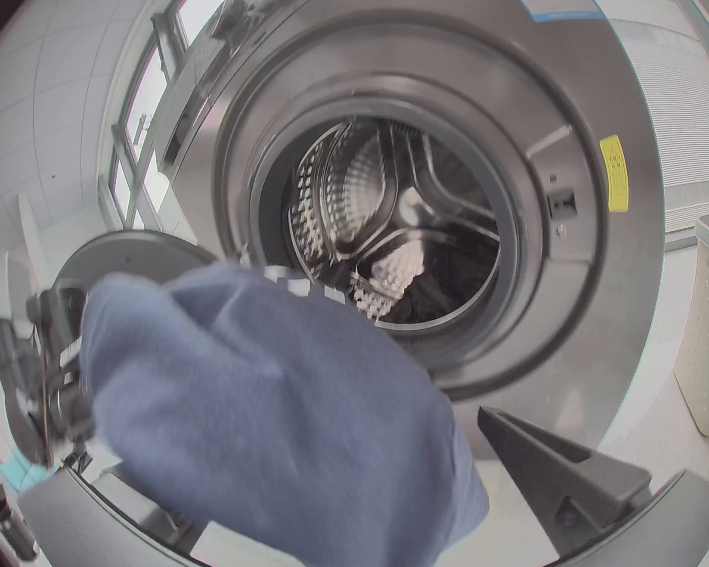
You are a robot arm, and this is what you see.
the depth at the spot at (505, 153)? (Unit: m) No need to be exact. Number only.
0.13

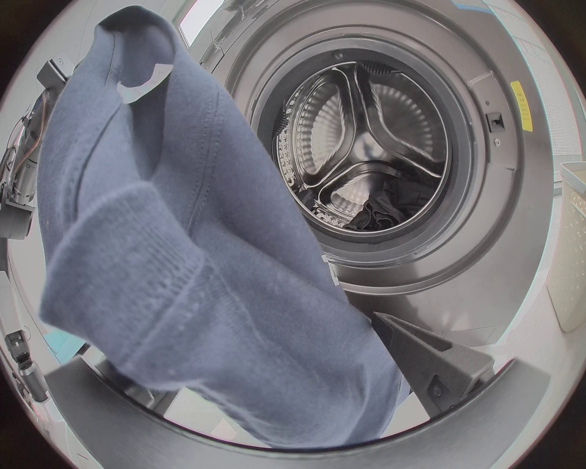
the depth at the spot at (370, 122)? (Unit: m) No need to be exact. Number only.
0.34

